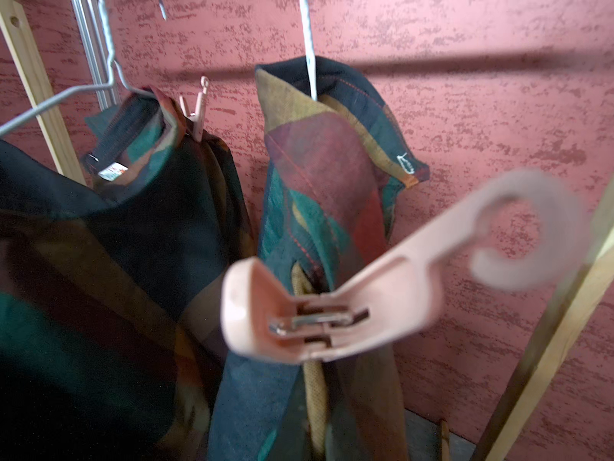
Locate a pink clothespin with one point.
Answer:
[368,304]

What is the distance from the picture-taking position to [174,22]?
45.0cm

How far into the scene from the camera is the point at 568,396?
33.9 cm

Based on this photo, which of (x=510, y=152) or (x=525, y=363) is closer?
(x=525, y=363)

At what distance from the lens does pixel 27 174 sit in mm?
164

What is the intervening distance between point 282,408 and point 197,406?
0.22 metres

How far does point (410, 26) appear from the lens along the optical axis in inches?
11.09

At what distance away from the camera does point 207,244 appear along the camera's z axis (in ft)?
1.11

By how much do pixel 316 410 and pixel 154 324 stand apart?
0.26m

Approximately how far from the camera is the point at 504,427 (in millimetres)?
226

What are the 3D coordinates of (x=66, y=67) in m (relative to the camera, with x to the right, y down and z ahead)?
(-0.507, -0.319, 0.551)

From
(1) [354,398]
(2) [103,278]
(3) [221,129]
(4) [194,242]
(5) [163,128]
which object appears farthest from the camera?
(3) [221,129]

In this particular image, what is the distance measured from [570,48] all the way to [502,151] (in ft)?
0.31

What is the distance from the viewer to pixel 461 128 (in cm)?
29.2

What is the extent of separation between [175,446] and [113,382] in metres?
0.09

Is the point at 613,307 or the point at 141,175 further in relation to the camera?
the point at 613,307

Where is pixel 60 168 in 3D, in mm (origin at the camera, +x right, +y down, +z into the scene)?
(-357, -84, 383)

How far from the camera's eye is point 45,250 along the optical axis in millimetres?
188
